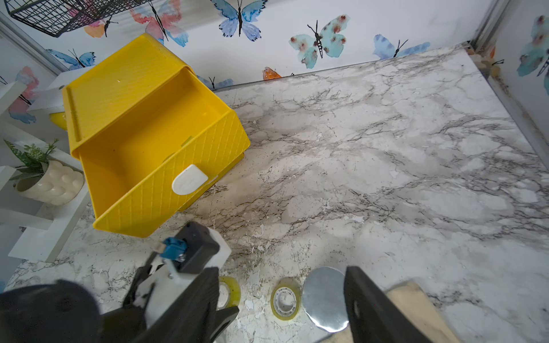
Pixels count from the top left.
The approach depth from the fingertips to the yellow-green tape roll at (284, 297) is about 13 centimetres.
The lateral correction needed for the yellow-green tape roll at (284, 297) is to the right.
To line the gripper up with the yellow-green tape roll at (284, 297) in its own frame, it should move 1 centimetre right and 22 centimetres down.
